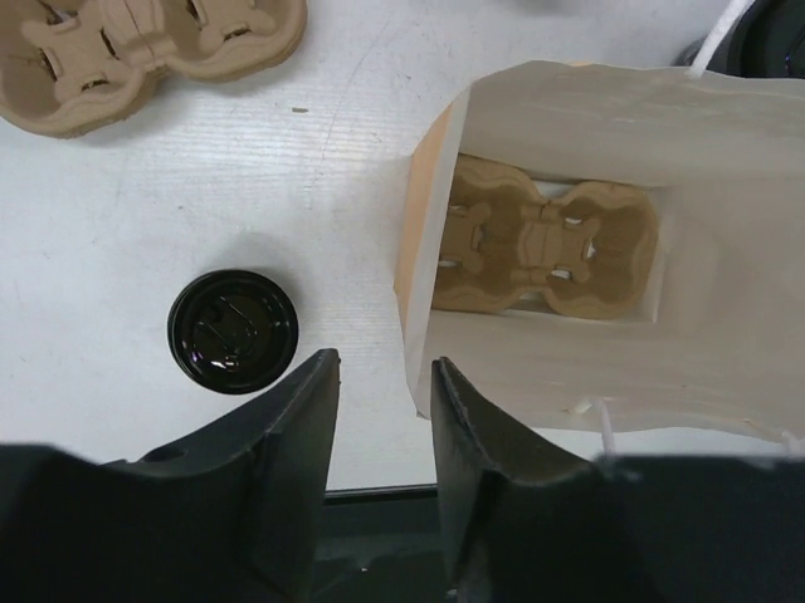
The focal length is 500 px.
Operator: Should the end effector go left or right so it's aligned with the paper bag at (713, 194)?
Robot: right
Operator: How much does the wrist need to advance for the fingertips to be even with the paper bag, in cm? Just the number.
Robot: 19.8
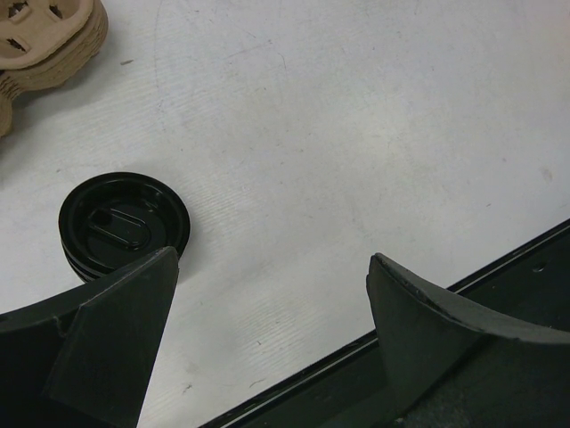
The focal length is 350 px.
Operator: Should the end effector go left or right so it's aligned with the black lid?
Robot: left
Operator: How much does the wrist need to advance for the fingertips to be even with the black lid, in cm? Just the number.
Robot: 9.1
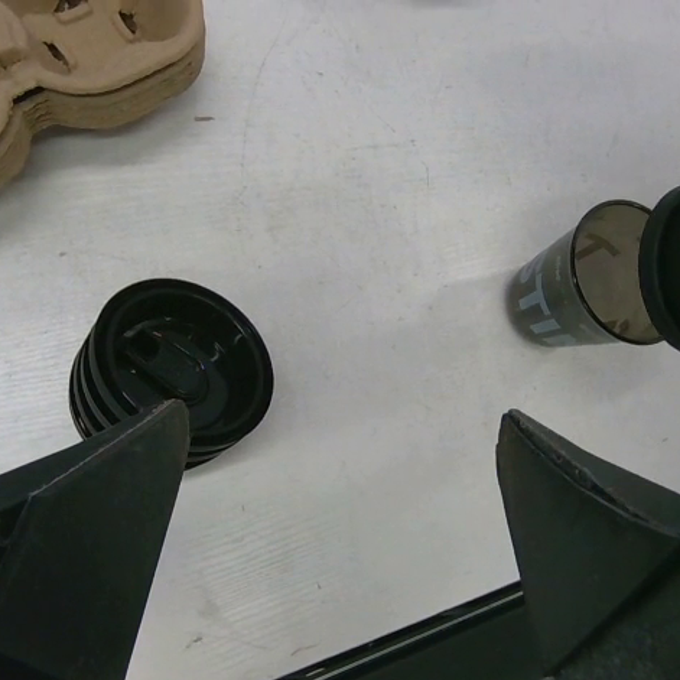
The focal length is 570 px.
Operator: Should the end effector go left or right so it's aligned with the black lid at (168, 340)?
Robot: left
Operator: How much does the wrist need to advance for the fingertips to be even with the black lid at (168, 340), in cm? Just the number.
Robot: 10.0
